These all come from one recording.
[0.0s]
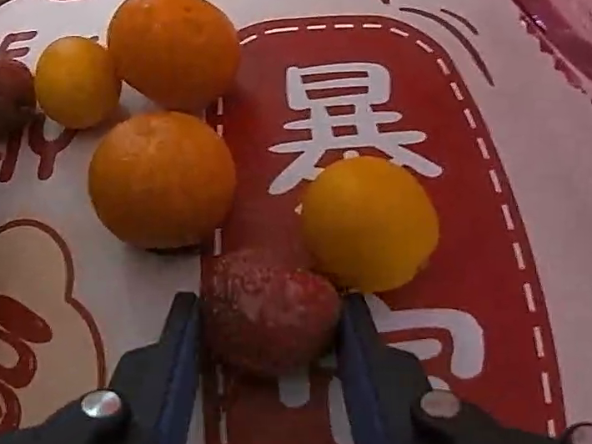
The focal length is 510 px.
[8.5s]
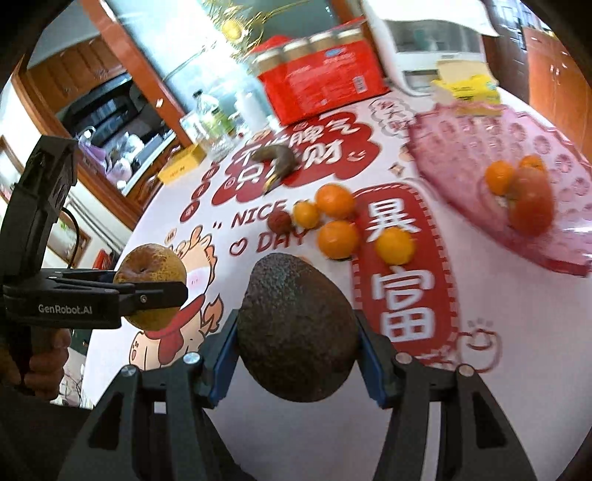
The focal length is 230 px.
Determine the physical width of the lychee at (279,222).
Around 1.2 inches
